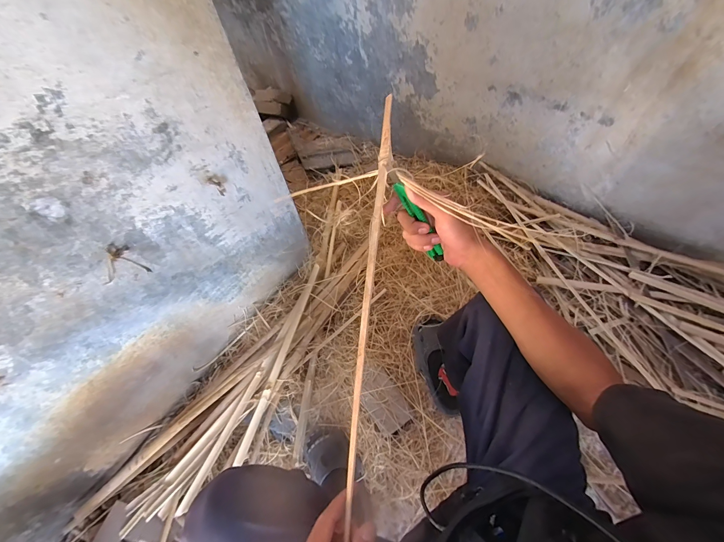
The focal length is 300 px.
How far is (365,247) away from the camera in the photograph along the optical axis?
1.085m

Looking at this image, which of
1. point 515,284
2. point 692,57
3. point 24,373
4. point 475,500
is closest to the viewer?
point 475,500

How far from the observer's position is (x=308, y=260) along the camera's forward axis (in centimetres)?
106.2

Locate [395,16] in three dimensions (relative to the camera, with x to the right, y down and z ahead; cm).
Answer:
(11.3, -87.0, 103.8)

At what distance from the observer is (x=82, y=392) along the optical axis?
2.271ft

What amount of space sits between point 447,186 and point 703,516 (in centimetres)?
110.4

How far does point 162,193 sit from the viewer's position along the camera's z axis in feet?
2.033

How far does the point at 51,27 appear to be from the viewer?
1.319 feet

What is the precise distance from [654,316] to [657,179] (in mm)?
398

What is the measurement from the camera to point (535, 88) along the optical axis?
0.934 meters

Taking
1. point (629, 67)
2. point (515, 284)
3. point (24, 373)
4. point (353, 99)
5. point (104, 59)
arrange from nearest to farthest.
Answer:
point (515, 284) → point (104, 59) → point (24, 373) → point (629, 67) → point (353, 99)

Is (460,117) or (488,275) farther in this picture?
(460,117)

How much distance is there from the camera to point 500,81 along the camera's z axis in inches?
38.22

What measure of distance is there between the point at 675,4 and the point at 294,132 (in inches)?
54.85

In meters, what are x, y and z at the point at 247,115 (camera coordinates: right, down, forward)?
(-0.258, -0.351, 0.687)

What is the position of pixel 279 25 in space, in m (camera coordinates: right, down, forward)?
(-0.366, -1.097, 1.358)

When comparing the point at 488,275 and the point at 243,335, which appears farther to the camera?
the point at 243,335

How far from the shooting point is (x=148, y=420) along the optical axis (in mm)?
908

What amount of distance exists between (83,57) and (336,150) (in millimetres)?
1085

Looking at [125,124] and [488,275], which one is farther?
[125,124]

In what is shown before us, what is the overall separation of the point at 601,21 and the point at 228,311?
127.0 cm

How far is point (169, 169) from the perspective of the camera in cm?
60.6

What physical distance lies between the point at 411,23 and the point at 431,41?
0.091 metres
